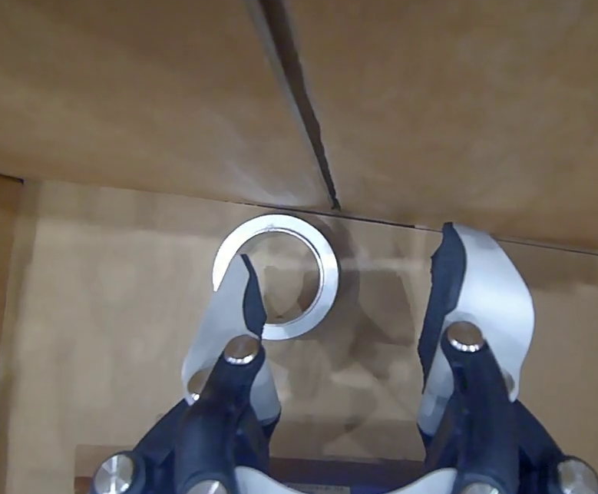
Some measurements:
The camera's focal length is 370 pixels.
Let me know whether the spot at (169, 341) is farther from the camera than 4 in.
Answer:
yes
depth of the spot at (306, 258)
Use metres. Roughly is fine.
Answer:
about 0.15 m
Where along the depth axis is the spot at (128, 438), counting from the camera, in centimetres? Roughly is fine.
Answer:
about 17 cm
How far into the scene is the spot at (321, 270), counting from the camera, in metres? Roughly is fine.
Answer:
about 0.15 m
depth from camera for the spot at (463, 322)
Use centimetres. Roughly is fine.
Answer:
about 8 cm
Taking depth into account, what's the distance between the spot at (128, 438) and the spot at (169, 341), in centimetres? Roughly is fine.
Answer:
about 5 cm
